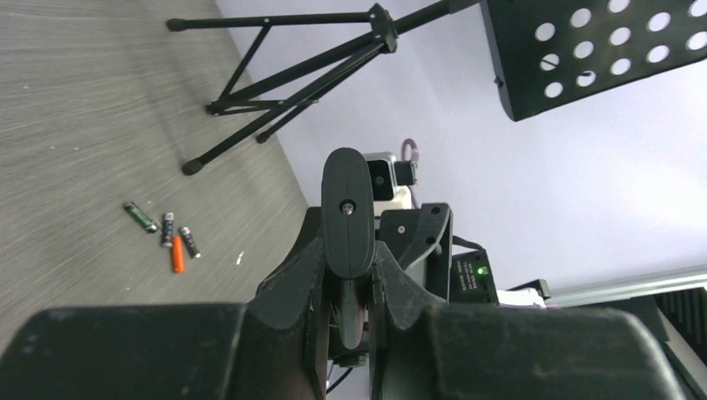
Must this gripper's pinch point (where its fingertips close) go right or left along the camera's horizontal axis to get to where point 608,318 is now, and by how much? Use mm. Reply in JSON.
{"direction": "right", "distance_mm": 27}

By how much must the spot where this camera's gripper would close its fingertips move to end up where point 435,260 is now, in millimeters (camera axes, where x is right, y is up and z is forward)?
(65, -27, 123)

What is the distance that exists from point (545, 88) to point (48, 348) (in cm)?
60.4

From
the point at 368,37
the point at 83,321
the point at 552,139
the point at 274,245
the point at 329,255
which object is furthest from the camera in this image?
the point at 552,139

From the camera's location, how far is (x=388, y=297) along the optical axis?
0.084 meters

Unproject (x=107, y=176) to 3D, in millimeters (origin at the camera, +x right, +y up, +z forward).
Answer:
(-261, 26, 378)

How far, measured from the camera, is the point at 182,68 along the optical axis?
20.99 inches

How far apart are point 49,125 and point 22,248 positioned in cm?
12.1

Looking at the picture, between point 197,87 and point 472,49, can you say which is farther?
point 472,49

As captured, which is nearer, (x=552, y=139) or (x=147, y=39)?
(x=147, y=39)

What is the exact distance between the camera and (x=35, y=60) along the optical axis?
0.342 meters

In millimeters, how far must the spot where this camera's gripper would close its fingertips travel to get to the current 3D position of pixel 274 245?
514

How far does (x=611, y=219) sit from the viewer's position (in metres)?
0.742

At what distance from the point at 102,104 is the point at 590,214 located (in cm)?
86.0

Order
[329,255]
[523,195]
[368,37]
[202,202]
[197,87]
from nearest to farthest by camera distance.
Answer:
[329,255], [368,37], [202,202], [197,87], [523,195]

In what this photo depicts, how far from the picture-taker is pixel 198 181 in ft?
1.652

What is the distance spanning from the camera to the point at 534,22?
18.53 inches

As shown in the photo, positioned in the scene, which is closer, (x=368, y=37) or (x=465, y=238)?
(x=368, y=37)

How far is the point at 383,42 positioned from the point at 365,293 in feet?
1.326

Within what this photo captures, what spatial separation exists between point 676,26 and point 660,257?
1.697 ft

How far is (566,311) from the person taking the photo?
0.034 m

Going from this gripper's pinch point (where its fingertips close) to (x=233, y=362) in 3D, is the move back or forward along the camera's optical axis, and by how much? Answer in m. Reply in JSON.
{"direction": "back", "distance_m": 0.114}

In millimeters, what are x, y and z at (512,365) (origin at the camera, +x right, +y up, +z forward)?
(14, -14, 31)

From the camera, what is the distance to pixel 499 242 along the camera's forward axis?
0.800 metres

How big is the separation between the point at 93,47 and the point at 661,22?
0.691 meters

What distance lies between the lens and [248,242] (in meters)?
0.573

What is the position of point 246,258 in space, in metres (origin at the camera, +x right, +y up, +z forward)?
(-0.166, -0.090, 0.557)
